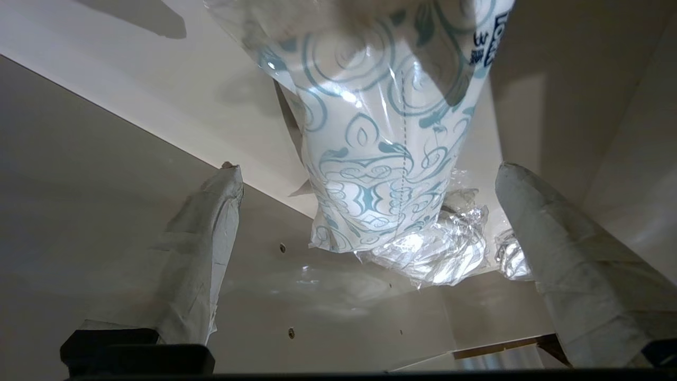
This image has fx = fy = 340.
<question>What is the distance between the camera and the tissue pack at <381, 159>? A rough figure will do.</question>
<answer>Approx. 15cm.</answer>
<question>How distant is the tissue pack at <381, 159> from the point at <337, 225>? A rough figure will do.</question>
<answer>Approx. 9cm.</answer>
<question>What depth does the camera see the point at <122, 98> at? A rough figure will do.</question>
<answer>Approx. 18cm.</answer>
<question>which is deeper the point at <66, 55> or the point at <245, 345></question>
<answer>The point at <245, 345>.</answer>
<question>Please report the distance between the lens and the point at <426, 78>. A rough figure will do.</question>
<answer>Approx. 13cm.</answer>
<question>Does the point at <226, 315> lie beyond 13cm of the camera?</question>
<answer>Yes.</answer>
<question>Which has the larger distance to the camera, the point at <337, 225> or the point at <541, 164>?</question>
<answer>The point at <541, 164>.</answer>
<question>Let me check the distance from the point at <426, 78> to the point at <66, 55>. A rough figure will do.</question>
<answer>Approx. 16cm.</answer>
